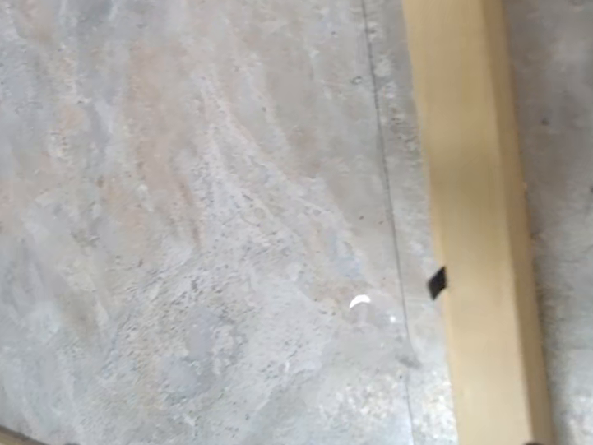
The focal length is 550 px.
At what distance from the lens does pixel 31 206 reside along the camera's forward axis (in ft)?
0.860

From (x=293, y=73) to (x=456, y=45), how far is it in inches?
2.09

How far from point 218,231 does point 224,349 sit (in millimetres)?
40

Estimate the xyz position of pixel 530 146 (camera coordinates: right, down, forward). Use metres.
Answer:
(0.053, -0.016, 0.123)

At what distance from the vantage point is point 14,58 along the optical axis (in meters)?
0.249

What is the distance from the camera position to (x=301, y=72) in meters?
0.157

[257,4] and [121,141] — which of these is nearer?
[257,4]

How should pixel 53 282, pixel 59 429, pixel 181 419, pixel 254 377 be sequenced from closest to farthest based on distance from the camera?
1. pixel 254 377
2. pixel 181 419
3. pixel 53 282
4. pixel 59 429

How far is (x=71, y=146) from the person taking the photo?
233 mm

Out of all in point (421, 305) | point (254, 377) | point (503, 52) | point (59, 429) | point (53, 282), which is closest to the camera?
point (503, 52)

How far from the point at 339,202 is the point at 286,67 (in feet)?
0.132

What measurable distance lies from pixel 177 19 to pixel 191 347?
11.0 cm

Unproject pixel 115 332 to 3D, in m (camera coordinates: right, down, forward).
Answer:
(-0.076, 0.042, 0.239)

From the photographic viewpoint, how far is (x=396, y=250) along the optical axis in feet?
0.493

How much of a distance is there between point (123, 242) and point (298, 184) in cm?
9.2

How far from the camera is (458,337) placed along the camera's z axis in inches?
5.31

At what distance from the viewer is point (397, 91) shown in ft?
0.460

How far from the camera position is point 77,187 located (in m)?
0.236

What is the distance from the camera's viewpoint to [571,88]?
0.381 ft

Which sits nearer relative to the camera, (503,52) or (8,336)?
(503,52)

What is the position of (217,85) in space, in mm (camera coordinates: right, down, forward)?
(-26, -42, 177)

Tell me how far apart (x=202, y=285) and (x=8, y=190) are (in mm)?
135

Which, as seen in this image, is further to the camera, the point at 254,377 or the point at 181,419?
the point at 181,419
